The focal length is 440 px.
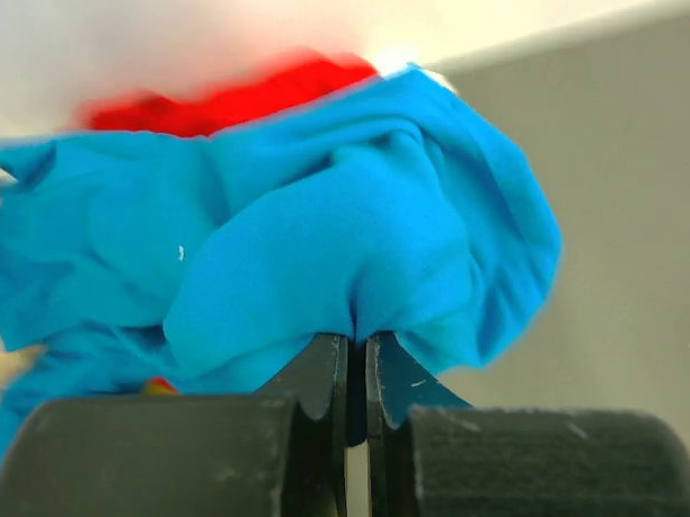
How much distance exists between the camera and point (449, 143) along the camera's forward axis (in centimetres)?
16.4

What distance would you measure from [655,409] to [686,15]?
1.573 ft

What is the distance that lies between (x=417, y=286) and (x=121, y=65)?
1.260 ft

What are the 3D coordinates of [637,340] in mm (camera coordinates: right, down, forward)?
(301, 85, 441)

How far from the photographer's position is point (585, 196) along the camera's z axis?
478 millimetres

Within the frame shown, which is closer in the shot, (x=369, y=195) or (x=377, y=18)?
(x=369, y=195)

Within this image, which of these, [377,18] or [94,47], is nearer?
[94,47]

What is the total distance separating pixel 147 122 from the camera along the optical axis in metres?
0.401

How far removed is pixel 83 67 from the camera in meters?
0.378

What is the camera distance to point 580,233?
0.468 meters

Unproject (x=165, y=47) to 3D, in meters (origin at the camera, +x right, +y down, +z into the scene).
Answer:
(-0.157, -0.184, 0.387)

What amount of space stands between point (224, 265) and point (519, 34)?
536mm

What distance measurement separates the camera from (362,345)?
11.1 centimetres

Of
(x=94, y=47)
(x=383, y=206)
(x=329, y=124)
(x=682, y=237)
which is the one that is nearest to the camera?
(x=383, y=206)

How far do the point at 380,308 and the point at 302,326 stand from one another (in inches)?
0.93

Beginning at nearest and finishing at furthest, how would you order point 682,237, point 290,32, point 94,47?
point 94,47 < point 290,32 < point 682,237

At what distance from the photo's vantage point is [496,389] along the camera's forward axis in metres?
0.430

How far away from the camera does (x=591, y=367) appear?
43.5cm

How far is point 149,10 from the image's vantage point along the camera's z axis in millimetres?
348

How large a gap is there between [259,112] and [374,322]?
1.096 feet

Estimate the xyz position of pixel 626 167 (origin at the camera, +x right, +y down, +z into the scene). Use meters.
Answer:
(0.318, -0.103, 0.487)

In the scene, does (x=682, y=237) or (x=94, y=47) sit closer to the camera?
(x=94, y=47)

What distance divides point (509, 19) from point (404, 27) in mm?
135
